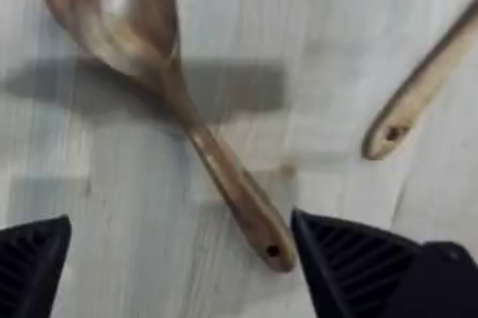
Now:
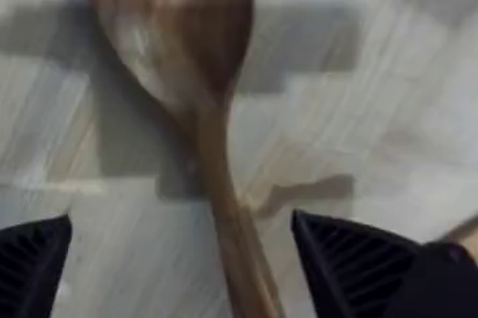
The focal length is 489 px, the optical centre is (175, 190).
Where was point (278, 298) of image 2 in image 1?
[271, 203]
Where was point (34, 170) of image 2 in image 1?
[54, 155]
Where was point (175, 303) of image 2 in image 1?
[193, 234]
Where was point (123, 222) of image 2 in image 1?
[132, 180]
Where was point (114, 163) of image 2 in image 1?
[111, 136]
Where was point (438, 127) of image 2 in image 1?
[342, 31]
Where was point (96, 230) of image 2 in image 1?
[114, 193]
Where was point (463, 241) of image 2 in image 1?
[394, 110]
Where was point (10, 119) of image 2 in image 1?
[25, 127]
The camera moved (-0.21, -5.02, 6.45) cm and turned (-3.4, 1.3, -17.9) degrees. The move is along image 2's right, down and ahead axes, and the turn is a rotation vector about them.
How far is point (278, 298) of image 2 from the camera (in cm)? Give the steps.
Match in image 1: (271, 203)
Lens distortion: small
With the camera's turn undone = (271, 203) rotated by (3.4, -1.3, 17.9) degrees = (255, 201)
Disparity in y = 201 − 298 = -97 px
Pixels from centre = 201 − 190 = 11 px
Depth = (focal length × move down − pixels from centre × move ahead) ÷ disparity = (489 × (-5.02) − 11 × 6.45) ÷ (-97) = (-2454.78 − 70.95) ÷ (-97) = -2525.73 ÷ (-97) = 26.0 cm
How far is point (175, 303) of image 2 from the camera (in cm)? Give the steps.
Match in image 1: (193, 234)
Lens distortion: small
With the camera's turn undone = (193, 234) rotated by (3.4, -1.3, 17.9) degrees = (172, 207)
Disparity in y = 207 − 303 = -96 px
Pixels from centre = 207 − 190 = 17 px
Depth = (focal length × move down − pixels from centre × move ahead) ÷ disparity = (489 × (-5.02) − 17 × 6.45) ÷ (-96) = (-2454.78 − 109.65) ÷ (-96) = -2564.43 ÷ (-96) = 26.7 cm
